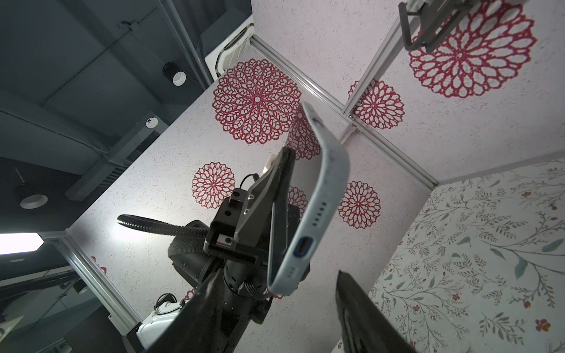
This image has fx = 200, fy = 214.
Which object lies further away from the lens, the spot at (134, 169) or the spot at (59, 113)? The spot at (59, 113).
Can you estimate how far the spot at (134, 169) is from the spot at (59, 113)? Approx. 245.6 cm.
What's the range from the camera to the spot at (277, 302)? Approx. 68.1 cm.
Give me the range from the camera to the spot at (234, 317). Approx. 21.9 cm.
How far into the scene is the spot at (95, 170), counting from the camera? Approx. 231.5 cm.
